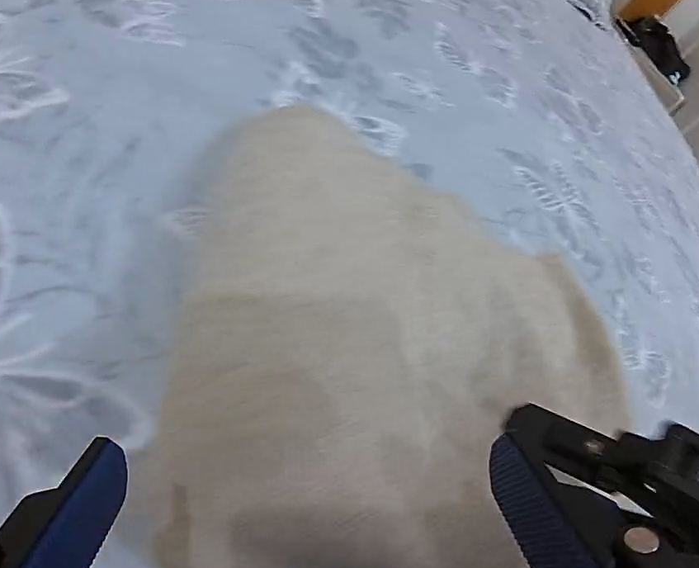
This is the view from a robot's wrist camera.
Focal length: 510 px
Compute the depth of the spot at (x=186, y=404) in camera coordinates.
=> Approx. 18.4cm.
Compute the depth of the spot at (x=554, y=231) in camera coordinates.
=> Approx. 48.2cm.
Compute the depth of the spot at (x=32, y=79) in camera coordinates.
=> Approx. 26.3cm.
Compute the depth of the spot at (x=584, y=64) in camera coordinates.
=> Approx. 92.9cm.
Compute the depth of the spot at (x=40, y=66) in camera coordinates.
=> Approx. 27.1cm.
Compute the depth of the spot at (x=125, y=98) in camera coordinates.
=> Approx. 29.4cm.
